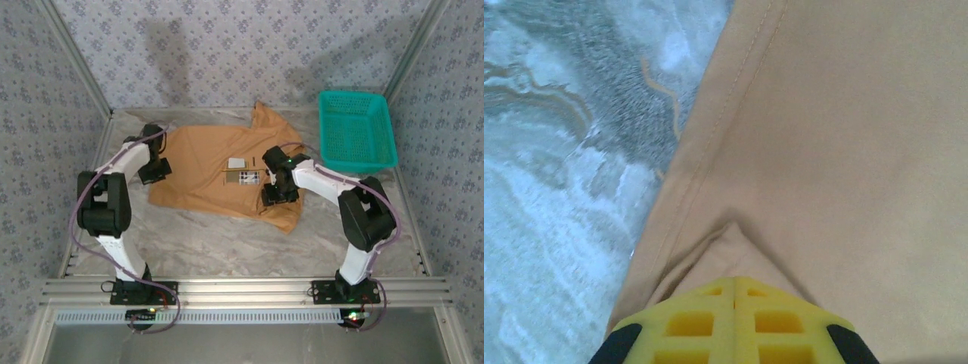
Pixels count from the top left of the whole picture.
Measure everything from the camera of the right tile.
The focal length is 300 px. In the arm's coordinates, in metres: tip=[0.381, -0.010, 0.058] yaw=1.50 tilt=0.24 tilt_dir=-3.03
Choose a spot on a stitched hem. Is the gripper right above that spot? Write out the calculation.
Stitched hem: pixel (734, 100)
Spot straight below the gripper: (738, 240)
Offset right in the image: about -0.001 m
Offset up in the image: about 0.061 m
Image right, in the arm's axes = (cos(yaw), sin(yaw)) = (cos(1.50), sin(1.50)) = (0.071, 0.997)
Image up, in the arm's axes = (-sin(yaw), cos(yaw)) = (-0.997, 0.071)
Move = offset right * image right + offset up * image up = -0.001 * (0.071, 0.997) + 0.061 * (-0.997, 0.071) = (-0.061, 0.003) m
New position = tip + move = (0.381, -0.010) + (-0.061, 0.003) = (0.320, -0.007) m
Distance to move = sqrt((-0.061)^2 + 0.003^2) = 0.061 m
Lined up (within 0.02 m)? 0.061 >= 0.02, so no
